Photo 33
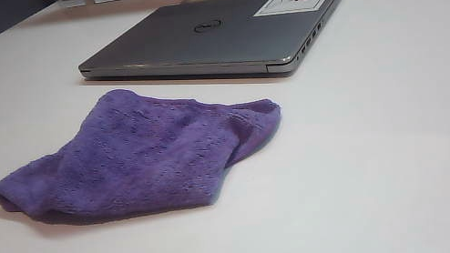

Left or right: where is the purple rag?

Left

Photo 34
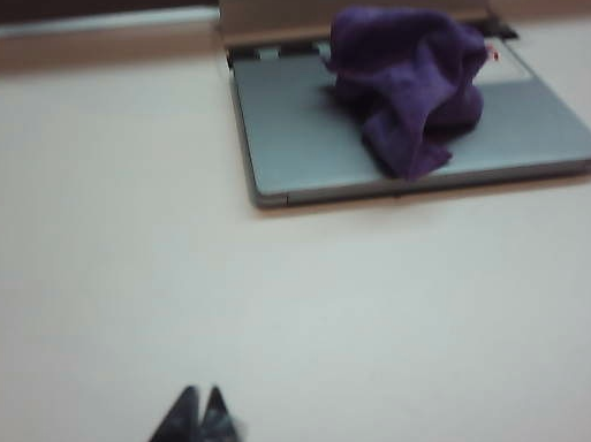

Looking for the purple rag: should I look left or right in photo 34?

Right

